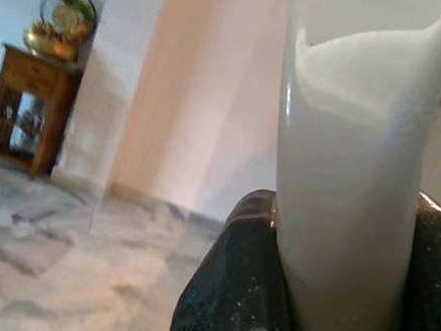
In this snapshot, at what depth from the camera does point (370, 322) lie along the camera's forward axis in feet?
0.20

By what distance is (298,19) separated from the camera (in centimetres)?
6.5

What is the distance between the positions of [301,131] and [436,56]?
0.02 metres

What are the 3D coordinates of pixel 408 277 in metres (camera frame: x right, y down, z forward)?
(0.029, 0.017, 0.059)

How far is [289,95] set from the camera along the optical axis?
62 millimetres

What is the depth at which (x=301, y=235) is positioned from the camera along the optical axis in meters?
0.06

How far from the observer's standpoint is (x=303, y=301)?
0.06 meters

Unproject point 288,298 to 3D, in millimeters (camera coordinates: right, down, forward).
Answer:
(10, 20, 61)

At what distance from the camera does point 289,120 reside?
0.06m

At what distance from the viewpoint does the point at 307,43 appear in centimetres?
6.2

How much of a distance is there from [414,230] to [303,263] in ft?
0.06

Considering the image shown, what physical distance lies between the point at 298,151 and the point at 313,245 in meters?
0.01

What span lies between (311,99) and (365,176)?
0.044 ft

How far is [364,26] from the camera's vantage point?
6.0 cm

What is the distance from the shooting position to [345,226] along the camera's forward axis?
0.06m

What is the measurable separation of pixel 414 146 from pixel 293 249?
0.02 metres

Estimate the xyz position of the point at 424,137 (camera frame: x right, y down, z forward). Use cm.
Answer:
(3.0, -0.4, 5.8)
